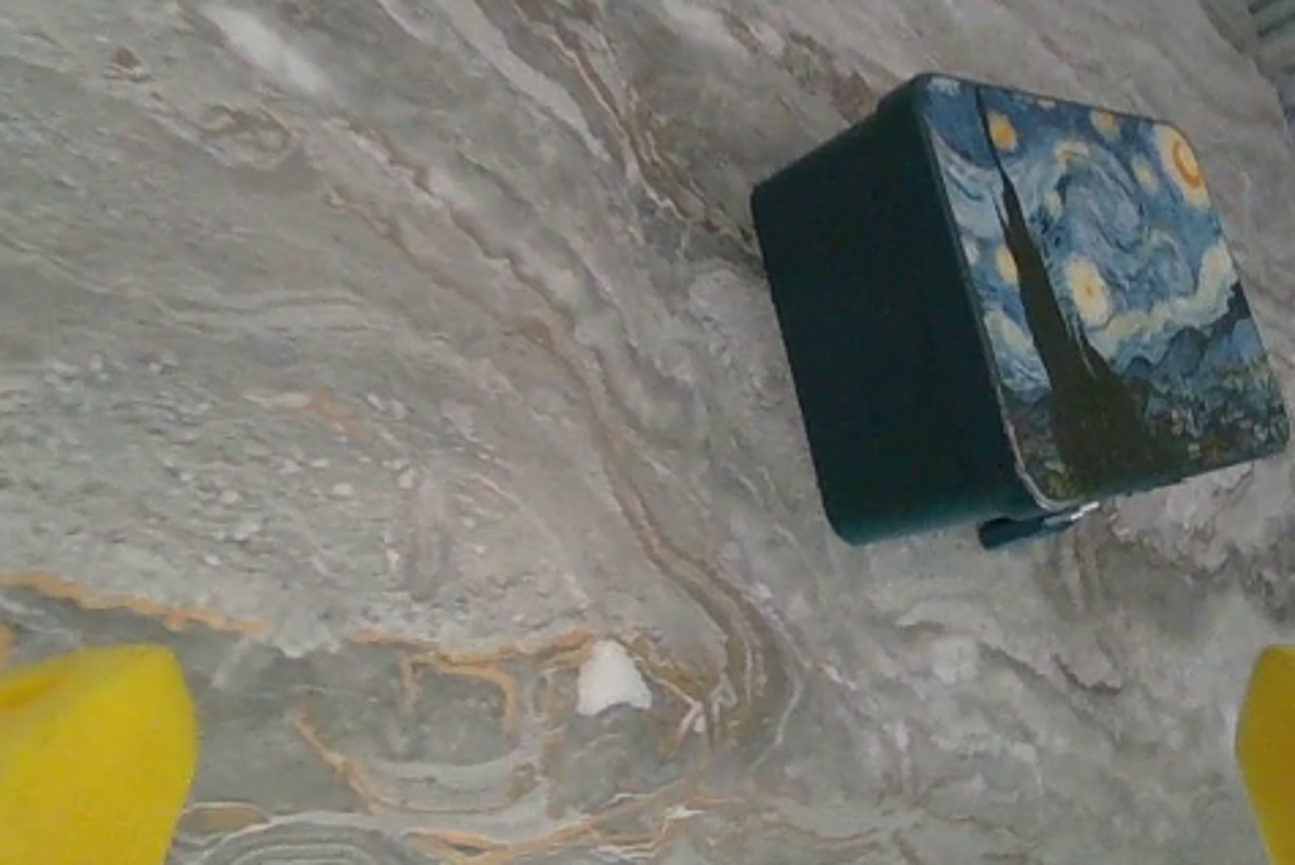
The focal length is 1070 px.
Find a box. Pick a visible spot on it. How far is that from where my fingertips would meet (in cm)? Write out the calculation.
Where the fingertips would meet: pixel (712, 707), depth ≈ 9.3 cm
Box: pixel (1015, 317), depth ≈ 29.7 cm
Forward = object depth - fingertip depth = 29.7 - 9.3 = 20.4 cm
Right of the fingertips ≈ 8.7 cm
Down from the fingertips ≈ -3.1 cm
Total distance = √(forward² + right² + down²) = √(20.4² + 8.7² + (-3.1)²) = 22.4 cm
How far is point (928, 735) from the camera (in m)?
0.328
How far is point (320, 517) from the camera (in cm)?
23.6
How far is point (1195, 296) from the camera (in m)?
0.372
